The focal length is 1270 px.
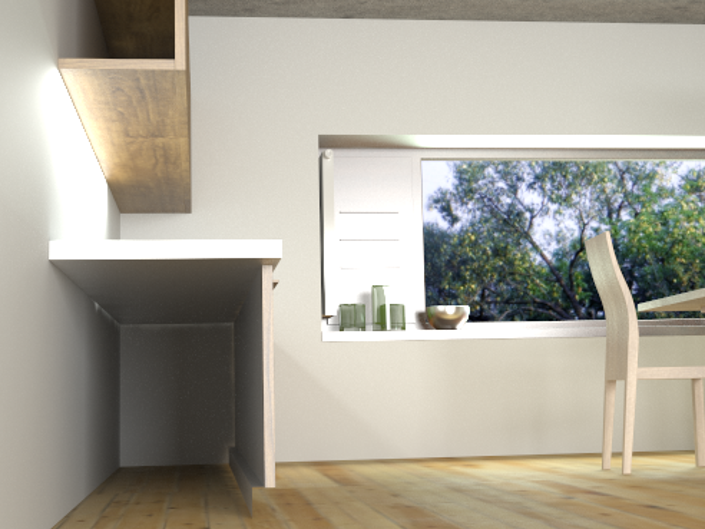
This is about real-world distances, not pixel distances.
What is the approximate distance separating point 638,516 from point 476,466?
2507 millimetres

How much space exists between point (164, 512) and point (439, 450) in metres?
3.13

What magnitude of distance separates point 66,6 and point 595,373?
4.03 metres

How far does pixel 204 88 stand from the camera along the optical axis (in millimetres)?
6988

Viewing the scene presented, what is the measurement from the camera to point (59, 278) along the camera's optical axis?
3834 millimetres

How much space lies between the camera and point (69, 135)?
13.6 feet

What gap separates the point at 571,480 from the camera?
496 cm

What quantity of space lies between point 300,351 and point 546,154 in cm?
197

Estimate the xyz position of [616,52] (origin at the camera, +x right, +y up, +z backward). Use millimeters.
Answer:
(1526, 1225, -7293)

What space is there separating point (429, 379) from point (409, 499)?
2714 mm

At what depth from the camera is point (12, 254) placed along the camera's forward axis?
2860 mm

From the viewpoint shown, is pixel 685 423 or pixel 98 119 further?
pixel 685 423

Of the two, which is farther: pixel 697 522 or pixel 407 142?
pixel 407 142

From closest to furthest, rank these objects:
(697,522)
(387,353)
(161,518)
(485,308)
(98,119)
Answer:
(697,522), (161,518), (98,119), (387,353), (485,308)

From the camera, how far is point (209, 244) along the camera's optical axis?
3.62 meters

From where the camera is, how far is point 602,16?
7.18 metres

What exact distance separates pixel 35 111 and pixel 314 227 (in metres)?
3.76

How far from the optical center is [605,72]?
727 cm

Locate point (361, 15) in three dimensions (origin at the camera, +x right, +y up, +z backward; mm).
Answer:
(52, 1392, -7059)

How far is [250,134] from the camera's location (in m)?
6.99

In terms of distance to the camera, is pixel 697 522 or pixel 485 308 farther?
pixel 485 308

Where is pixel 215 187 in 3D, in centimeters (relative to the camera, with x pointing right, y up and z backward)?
(-75, 42, -694)

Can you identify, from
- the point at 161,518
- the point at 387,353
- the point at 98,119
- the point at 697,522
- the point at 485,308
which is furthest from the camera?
the point at 485,308
